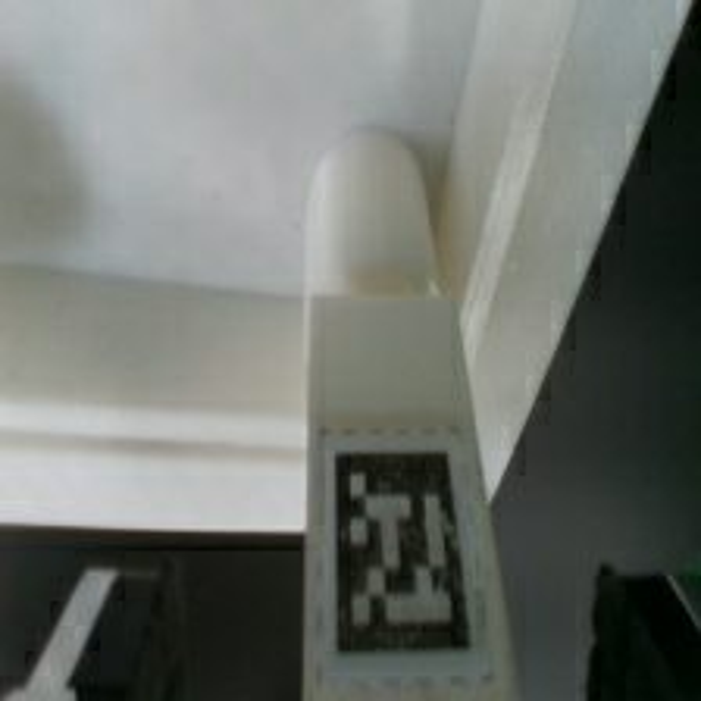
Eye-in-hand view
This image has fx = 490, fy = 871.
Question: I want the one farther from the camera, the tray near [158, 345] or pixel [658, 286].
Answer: Pixel [658, 286].

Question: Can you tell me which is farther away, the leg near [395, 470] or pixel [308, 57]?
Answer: Pixel [308, 57].

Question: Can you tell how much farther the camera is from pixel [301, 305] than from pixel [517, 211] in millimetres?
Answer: 40 mm.

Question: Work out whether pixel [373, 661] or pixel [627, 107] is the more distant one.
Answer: Pixel [627, 107].

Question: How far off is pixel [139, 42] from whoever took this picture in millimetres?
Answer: 109 mm.

